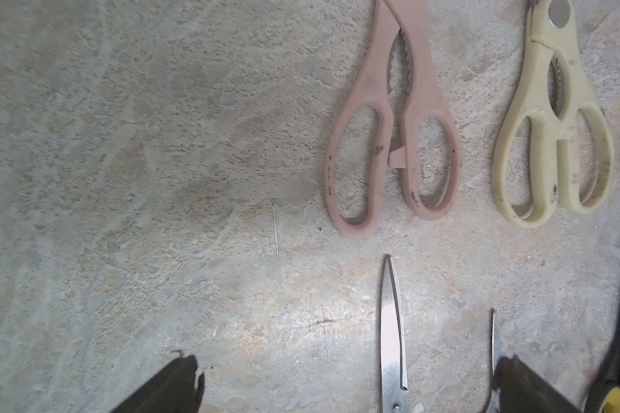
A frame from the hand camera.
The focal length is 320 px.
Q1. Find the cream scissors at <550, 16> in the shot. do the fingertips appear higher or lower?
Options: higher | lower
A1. lower

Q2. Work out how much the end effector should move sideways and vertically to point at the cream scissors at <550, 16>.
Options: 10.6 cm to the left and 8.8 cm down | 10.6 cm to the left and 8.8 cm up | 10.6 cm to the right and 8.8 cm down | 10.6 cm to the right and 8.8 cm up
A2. 10.6 cm to the right and 8.8 cm up

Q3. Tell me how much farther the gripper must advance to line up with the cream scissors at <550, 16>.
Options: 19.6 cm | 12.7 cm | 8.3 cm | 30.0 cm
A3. 12.7 cm

